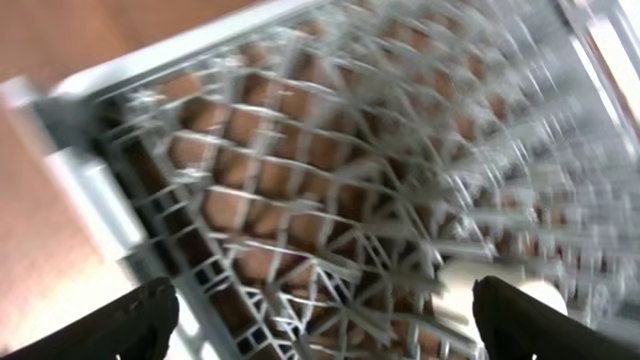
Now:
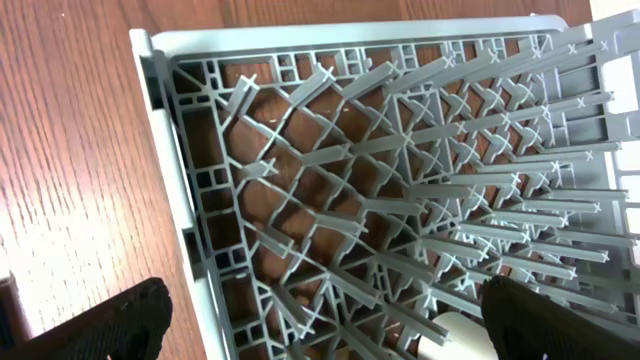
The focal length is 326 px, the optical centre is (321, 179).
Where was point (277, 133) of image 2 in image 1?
[221, 137]
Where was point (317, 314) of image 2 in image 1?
[314, 301]
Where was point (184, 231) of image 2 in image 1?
[120, 261]
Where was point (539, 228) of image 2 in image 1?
[530, 148]
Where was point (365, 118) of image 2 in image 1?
[307, 94]
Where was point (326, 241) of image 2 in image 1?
[304, 228]
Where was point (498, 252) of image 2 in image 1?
[492, 187]
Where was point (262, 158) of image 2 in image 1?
[214, 166]
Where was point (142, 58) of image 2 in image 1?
[21, 107]
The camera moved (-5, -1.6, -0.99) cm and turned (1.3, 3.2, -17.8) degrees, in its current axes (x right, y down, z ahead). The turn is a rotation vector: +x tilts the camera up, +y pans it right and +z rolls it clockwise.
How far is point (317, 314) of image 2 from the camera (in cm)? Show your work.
Same point in image 1: (314, 301)
Lens distortion: small
Without the rotation = (314, 301) rotated by (-1.3, -3.2, 17.8) degrees = (257, 299)
Parallax in x = 257 − 317 = -60 px
Pixels from centre = 257 − 321 = -64 px
Depth = (focal length × move right − pixels from centre × move ahead) / parallax = (326 × (-5) − (-64) × (-0.99)) / (-60) = (-1630 − 63.36) / (-60) = -1693.36 / (-60) = 28.2 cm
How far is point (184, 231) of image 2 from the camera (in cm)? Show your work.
Same point in image 1: (120, 261)
Lens distortion: small
Without the rotation = (120, 261) rotated by (-1.3, -3.2, 17.8) degrees = (76, 201)
Parallax in x = 76 − 184 = -108 px
Pixels from centre = 76 − 321 = -245 px
Depth = (focal length × move right − pixels from centre × move ahead) / parallax = (326 × (-5) − (-245) × (-0.99)) / (-108) = (-1630 − 242.55) / (-108) = -1872.55 / (-108) = 17.3 cm
